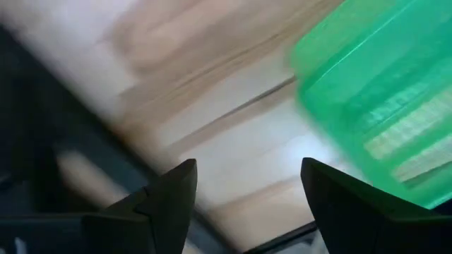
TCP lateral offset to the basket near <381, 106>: right 3.9in
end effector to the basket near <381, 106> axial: 2.4in
